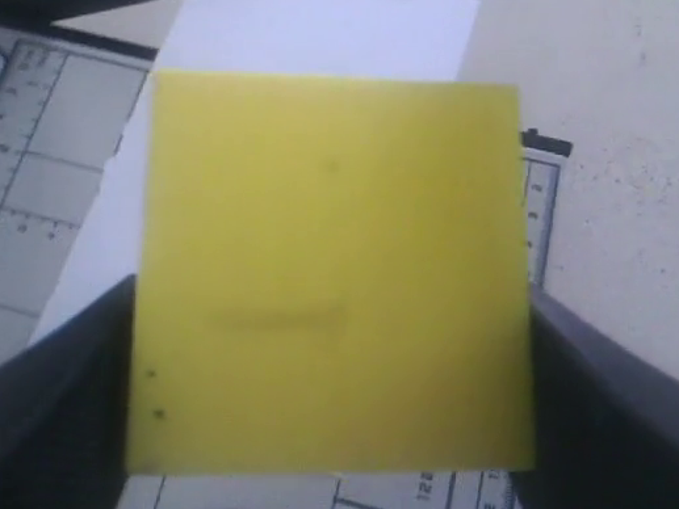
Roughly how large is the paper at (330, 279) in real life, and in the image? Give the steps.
Actual size ~ 5.3 cm
Edges: (330, 78), (330, 470)
Apparent size = 470 - 78 = 392 px
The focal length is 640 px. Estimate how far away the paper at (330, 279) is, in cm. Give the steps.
Distance from the camera = focal length * actual size / apparent size = 640 * 5.3 / 392 = 8.7 cm
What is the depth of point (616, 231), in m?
0.244
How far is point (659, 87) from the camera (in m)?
0.265
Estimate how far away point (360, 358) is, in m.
0.086
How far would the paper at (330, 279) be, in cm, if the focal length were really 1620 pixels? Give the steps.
Distance from the camera = focal length * actual size / apparent size = 1620 * 5.3 / 392 = 21.9 cm
